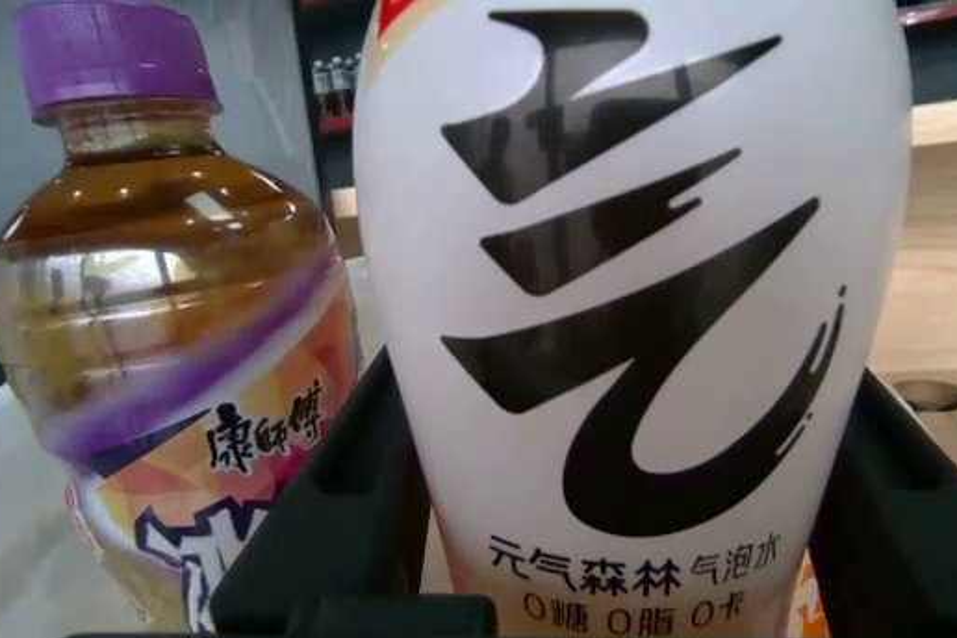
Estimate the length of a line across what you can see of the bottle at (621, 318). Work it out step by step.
Real span ≈ 5.9 cm
Edge pixels: (382, 318), (876, 318)
Span in the image = 876 − 382 = 494 px
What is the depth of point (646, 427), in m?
0.068
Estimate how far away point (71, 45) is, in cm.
10.4
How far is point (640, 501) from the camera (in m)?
0.072
